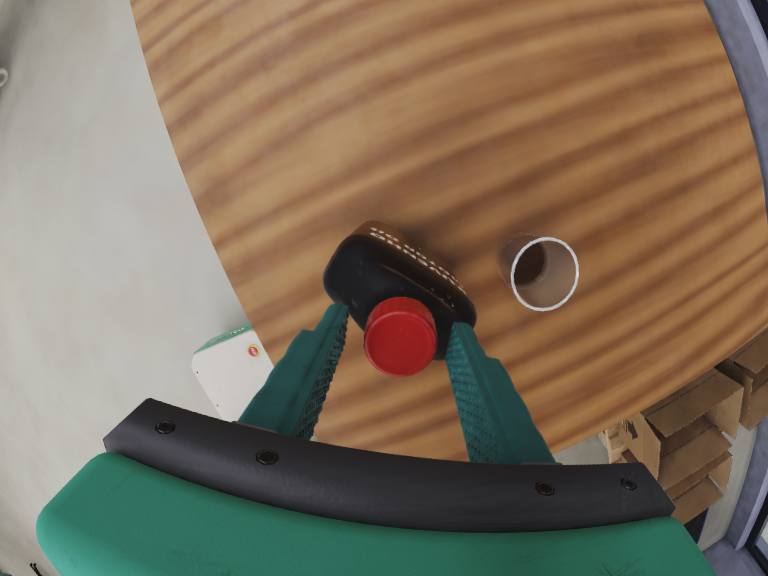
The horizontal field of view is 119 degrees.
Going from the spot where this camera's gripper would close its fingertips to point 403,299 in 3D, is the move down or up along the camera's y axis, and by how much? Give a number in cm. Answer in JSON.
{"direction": "up", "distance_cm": 1.9}

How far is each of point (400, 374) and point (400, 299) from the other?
0.133 ft

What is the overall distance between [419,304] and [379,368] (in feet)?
0.134

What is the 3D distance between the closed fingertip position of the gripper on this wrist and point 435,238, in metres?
0.216

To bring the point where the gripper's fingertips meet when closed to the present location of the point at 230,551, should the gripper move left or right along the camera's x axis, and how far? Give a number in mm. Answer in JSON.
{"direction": "left", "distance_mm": 31}

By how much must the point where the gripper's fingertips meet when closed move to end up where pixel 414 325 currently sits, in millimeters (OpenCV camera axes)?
(7, -7, -22)

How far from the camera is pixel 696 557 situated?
0.040 m

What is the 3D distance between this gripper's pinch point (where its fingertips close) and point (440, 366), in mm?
251

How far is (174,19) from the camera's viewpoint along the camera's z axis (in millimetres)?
338

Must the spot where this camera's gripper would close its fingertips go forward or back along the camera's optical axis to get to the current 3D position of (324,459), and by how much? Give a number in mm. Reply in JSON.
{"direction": "back", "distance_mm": 138}

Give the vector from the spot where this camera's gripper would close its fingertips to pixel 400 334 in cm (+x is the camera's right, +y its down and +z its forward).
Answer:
(0.0, -0.2, -2.0)

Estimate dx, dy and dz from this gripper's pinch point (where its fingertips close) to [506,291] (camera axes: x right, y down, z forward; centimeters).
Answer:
(13.4, -2.1, 20.6)

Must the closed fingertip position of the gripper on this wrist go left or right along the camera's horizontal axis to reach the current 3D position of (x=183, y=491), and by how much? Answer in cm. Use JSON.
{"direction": "left", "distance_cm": 4.3}

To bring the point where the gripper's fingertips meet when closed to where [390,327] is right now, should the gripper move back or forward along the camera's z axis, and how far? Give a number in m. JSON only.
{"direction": "back", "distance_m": 0.021}

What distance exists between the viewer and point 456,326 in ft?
0.641

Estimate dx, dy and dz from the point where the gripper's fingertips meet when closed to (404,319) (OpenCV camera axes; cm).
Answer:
(0.2, -1.0, -2.2)

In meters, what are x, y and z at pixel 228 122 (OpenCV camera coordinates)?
(-0.182, -0.193, 0.375)

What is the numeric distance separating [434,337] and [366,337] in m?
0.035

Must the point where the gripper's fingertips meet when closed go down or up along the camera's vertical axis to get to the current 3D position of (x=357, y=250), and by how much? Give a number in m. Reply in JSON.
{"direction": "up", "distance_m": 0.050}

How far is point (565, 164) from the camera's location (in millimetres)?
371
